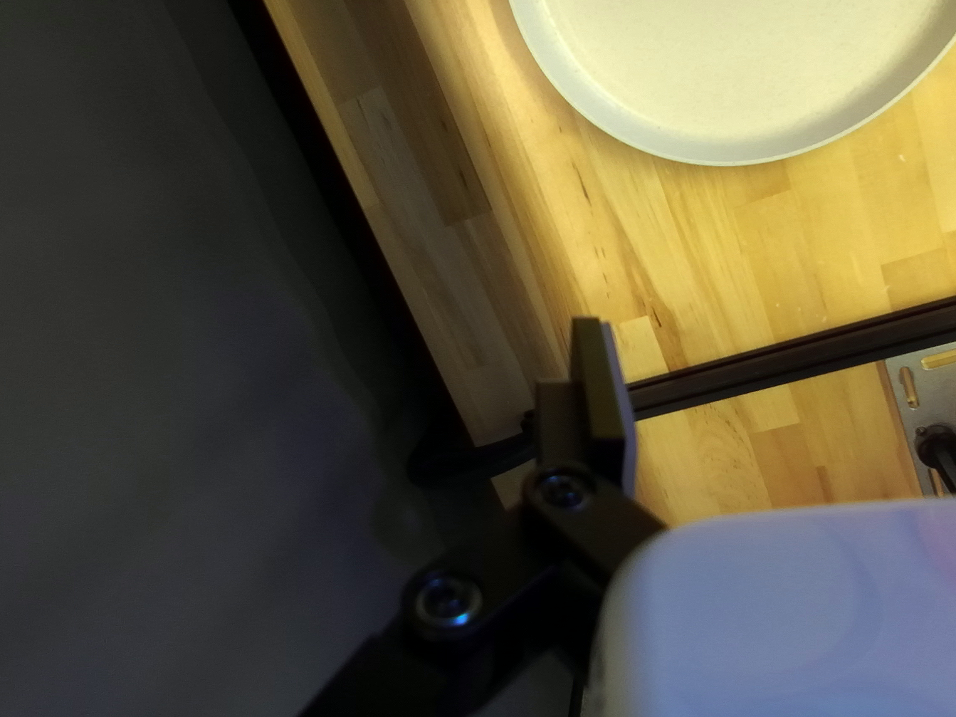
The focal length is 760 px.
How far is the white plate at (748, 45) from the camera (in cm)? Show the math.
True size: about 21.4 cm
Edge pixels: (534, 57), (942, 57)
Size in pixels = 942 - 534 = 408 px
Depth = focal length * true size / size in pixels = 760 * 21.4 / 408 = 39.9 cm
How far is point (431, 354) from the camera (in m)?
0.554
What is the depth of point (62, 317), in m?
0.388
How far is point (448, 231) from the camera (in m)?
0.500
